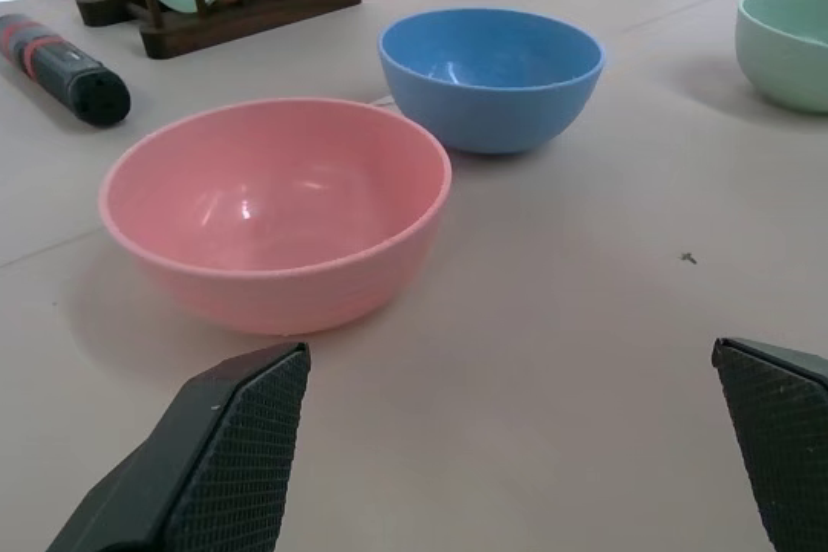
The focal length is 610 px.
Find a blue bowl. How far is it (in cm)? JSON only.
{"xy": [478, 64], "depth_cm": 40.8}
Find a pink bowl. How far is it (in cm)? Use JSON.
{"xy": [283, 214], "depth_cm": 29.3}
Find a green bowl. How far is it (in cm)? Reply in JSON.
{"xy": [821, 52], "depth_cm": 37.3}
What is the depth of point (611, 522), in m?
0.194
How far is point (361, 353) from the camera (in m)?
0.243
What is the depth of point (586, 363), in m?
0.244
